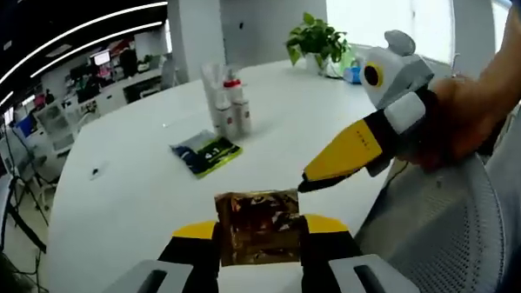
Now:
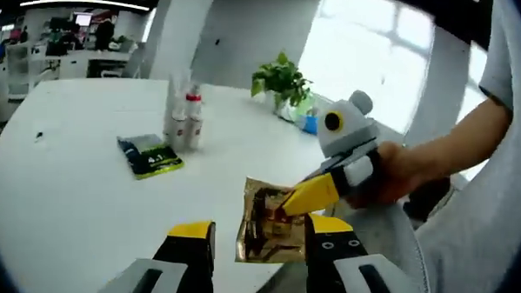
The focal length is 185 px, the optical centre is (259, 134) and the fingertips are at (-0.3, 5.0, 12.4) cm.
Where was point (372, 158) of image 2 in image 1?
[423, 97]
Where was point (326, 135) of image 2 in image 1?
[370, 90]
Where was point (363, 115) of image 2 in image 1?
[403, 57]
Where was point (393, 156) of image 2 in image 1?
[454, 93]
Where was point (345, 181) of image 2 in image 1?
[390, 128]
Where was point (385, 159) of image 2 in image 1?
[445, 99]
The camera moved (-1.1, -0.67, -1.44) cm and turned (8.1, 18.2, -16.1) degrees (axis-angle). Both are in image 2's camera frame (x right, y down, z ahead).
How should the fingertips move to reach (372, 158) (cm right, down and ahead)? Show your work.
Match in image 1: (423, 97)
Lens distortion: too large to triangulate
Depth by eye ≈ 17.3 cm
Right of the camera ≈ 12.4 cm
Down from the camera ≈ 2.7 cm
From the fingertips = (right, down, depth) − fingertips = (12.4, 2.7, 17.3) − (-0.3, 5.0, 12.4) = (12.7, -2.3, 4.9) cm
Would closing now pinch that exact spot? no
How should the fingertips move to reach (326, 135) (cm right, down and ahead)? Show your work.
Match in image 1: (370, 90)
Lens distortion: too large to triangulate
Depth by eye ≈ 22.8 cm
Right of the camera ≈ 8.7 cm
Down from the camera ≈ 0.1 cm
From the fingertips = (right, down, depth) − fingertips = (8.7, 0.1, 22.8) − (-0.3, 5.0, 12.4) = (9.0, -4.9, 10.4) cm
Would closing now pinch that exact spot? no
